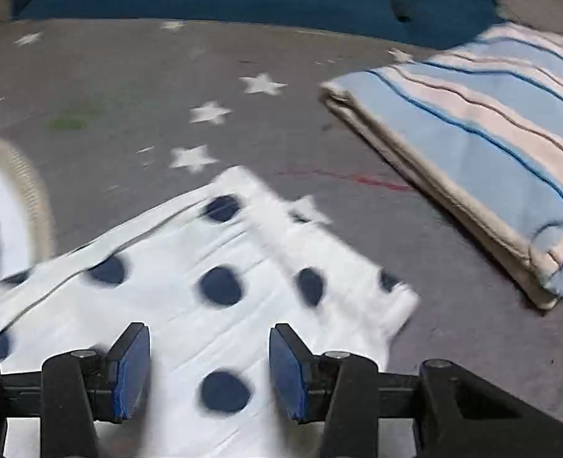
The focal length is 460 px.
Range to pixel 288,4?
About 1202 mm.
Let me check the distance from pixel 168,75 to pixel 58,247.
It comes to 161 mm.
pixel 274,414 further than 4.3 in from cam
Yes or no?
Yes.
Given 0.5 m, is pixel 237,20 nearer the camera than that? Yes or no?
No.
